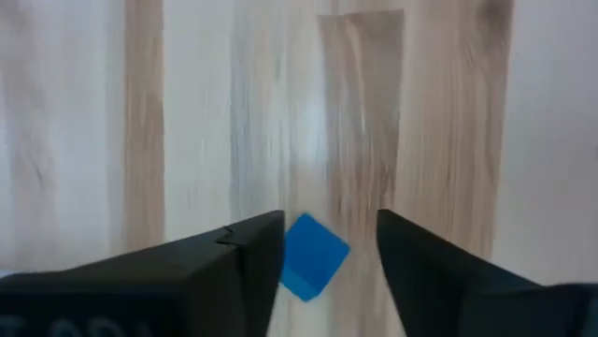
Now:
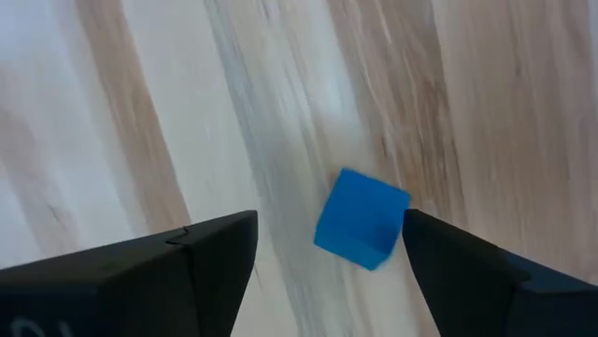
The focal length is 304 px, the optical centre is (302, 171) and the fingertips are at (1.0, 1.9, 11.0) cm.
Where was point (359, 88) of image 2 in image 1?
[332, 156]
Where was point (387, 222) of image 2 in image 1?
[326, 265]
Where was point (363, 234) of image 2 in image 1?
[304, 270]
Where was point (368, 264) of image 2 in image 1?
[304, 297]
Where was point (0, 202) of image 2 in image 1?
out of view
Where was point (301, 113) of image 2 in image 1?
[282, 159]
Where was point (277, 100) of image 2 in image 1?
[267, 143]
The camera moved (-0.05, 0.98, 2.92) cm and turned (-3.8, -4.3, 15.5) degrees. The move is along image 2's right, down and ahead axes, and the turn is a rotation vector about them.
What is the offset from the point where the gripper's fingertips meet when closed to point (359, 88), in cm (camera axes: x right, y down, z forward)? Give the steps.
Match in image 1: (332, 156)
Lens distortion: small
With the camera's turn undone = (332, 156) rotated by (3.8, 4.3, -15.5) degrees = (347, 125)
Disparity in y = 125 − 88 = 37 px
Pixels from centre = 125 − 171 = -46 px
Depth = (focal length × move down − pixels from centre × move ahead) ÷ disparity = (304 × 0.98 − (-46) × 2.92) ÷ 37 = (297.92 − (-134.32)) ÷ 37 = 432.24 ÷ 37 = 11.7 cm
Right of the camera = (x − centre x) × depth ÷ focal length = (359 − 302) × 11.7 ÷ 304 = 2.2 cm
Down from the camera = (y − centre y) × depth ÷ focal length = (88 − 171) × 11.7 ÷ 304 = -3.2 cm
Offset = (right, down, depth) − fingertips = (2.2, -3.2, 11.7) − (1.0, 1.9, 11.0) = (1.2, -5.1, 0.7) cm
Between the fingers? no
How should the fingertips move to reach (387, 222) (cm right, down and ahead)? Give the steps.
Match in image 1: (326, 265)
Lens distortion: small
With the camera's turn undone = (326, 265) rotated by (3.8, 4.3, -15.5) degrees = (370, 232)
Disparity in x = 370 − 387 = -17 px
Pixels from centre = 370 − 302 = 68 px
Depth = (focal length × move right − pixels from centre × move ahead) ÷ disparity = (304 × (-0.05) − 68 × 2.92) ÷ (-17) = (-15.2 − 198.56) ÷ (-17) = -213.76 ÷ (-17) = 12.6 cm
Right of the camera = (x − centre x) × depth ÷ focal length = (387 − 302) × 12.6 ÷ 304 = 3.5 cm
Down from the camera = (y − centre y) × depth ÷ focal length = (222 − 171) × 12.6 ÷ 304 = 2.1 cm
Offset = (right, down, depth) − fingertips = (3.5, 2.1, 12.6) − (1.0, 1.9, 11.0) = (2.5, 0.2, 1.6) cm
Between the fingers? maybe
